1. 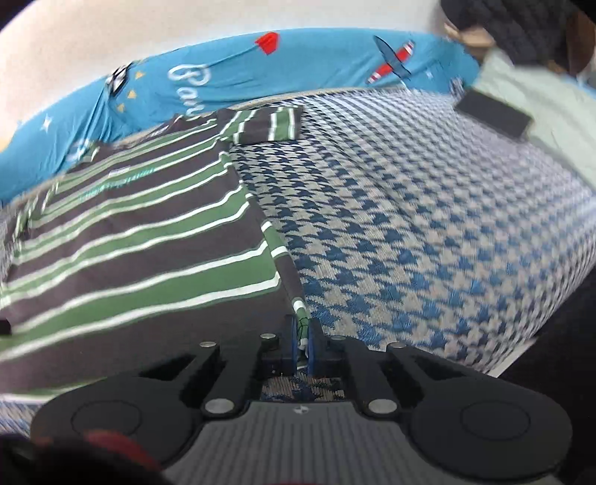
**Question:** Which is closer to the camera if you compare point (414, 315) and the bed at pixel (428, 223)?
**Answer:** Point (414, 315)

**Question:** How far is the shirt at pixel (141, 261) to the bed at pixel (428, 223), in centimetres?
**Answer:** 25.9 cm

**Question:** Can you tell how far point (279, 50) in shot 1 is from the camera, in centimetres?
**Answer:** 46.9 cm

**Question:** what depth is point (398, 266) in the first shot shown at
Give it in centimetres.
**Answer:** 19.8 cm

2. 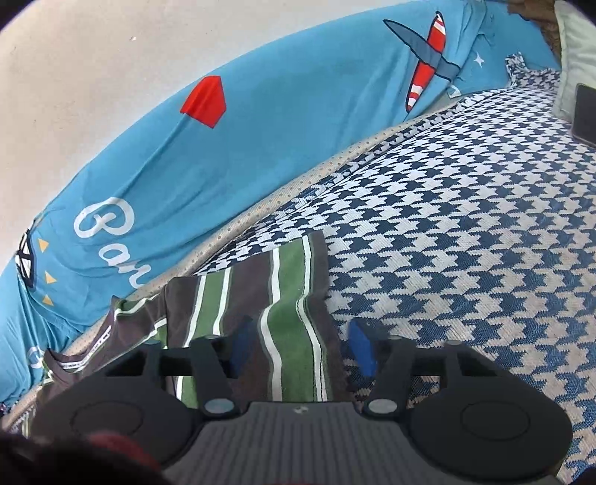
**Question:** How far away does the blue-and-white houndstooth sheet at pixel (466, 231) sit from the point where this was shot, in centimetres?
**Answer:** 17.1 cm

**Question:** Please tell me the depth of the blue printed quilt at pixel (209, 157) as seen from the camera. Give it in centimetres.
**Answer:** 27.3 cm

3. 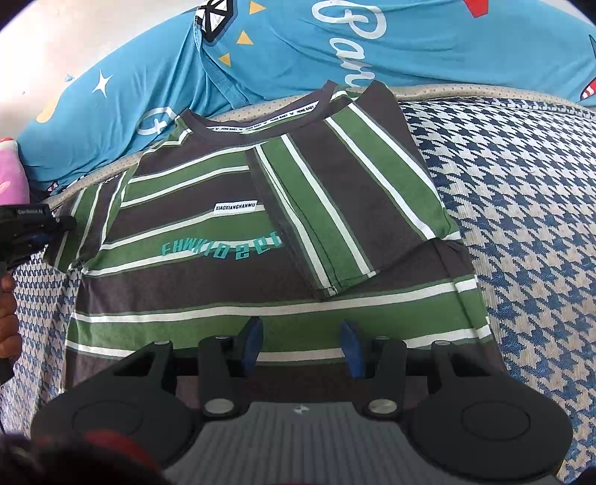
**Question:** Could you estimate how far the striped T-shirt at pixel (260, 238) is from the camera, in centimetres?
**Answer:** 21.1 cm

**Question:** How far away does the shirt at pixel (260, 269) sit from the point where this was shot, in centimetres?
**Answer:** 19.9 cm

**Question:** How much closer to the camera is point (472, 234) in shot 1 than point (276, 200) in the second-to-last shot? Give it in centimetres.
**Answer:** 7.0 cm

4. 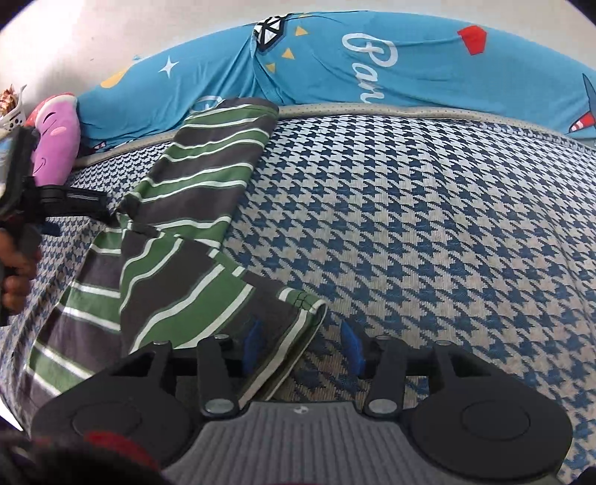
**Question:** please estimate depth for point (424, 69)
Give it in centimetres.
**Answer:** 32.0 cm

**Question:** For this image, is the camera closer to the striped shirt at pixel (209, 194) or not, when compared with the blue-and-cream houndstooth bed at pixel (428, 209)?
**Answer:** No

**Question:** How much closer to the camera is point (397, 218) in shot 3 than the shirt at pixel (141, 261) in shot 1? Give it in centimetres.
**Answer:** 3.2 cm

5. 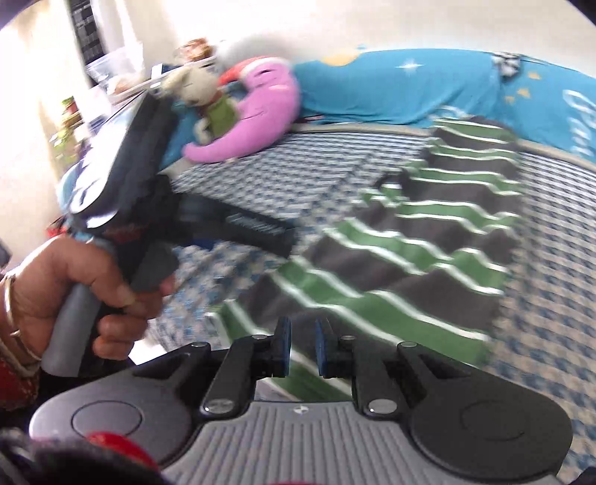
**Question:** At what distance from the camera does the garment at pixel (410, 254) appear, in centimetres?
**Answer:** 23.5 cm

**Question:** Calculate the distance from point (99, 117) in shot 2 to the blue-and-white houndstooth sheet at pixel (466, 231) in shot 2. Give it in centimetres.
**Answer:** 45.1 cm

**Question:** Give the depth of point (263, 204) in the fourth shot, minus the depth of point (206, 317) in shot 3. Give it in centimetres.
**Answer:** 7.0 cm

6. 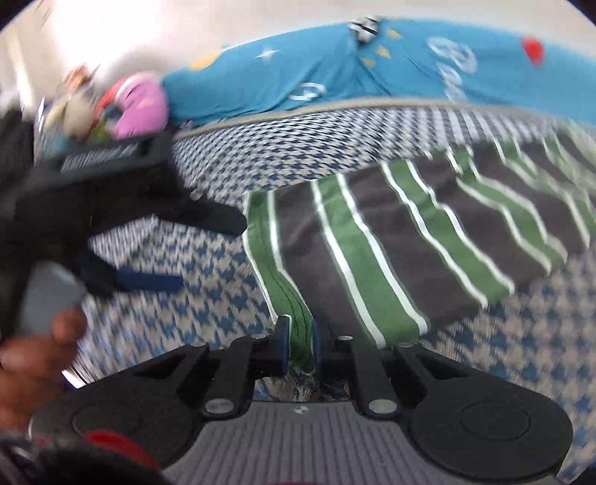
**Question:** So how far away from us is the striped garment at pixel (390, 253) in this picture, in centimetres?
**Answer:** 19.8 cm

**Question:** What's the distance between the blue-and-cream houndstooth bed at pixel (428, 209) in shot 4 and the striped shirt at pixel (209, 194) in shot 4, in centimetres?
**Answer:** 20.7 cm

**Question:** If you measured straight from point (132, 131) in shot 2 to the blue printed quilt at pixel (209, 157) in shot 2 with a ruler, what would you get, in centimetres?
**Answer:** 10.6 cm

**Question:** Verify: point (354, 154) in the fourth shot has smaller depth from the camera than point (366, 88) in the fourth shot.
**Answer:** Yes

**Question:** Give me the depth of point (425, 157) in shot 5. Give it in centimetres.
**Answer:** 33.6 cm

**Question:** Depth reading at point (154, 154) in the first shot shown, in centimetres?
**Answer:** 38.0 cm

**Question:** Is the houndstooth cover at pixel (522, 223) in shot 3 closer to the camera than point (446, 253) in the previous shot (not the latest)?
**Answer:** Yes

